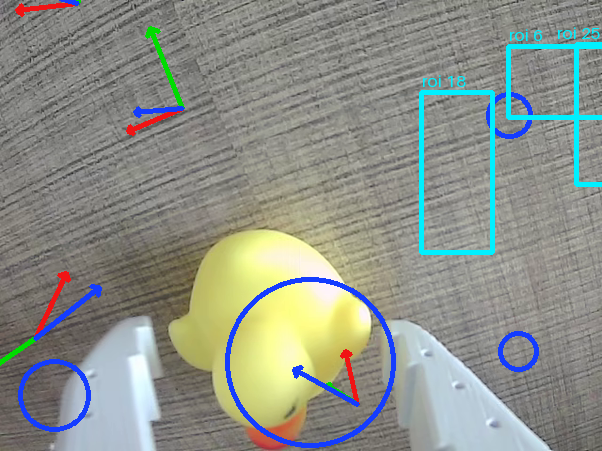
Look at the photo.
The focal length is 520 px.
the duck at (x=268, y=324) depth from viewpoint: 8.7 cm
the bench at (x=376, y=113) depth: 9.3 cm
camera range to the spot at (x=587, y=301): 10.8 cm
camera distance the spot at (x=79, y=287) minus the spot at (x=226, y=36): 2.3 cm
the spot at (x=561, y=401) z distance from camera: 12.3 cm
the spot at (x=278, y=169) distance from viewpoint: 9.9 cm
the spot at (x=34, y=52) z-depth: 8.8 cm
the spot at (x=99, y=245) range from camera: 10.6 cm
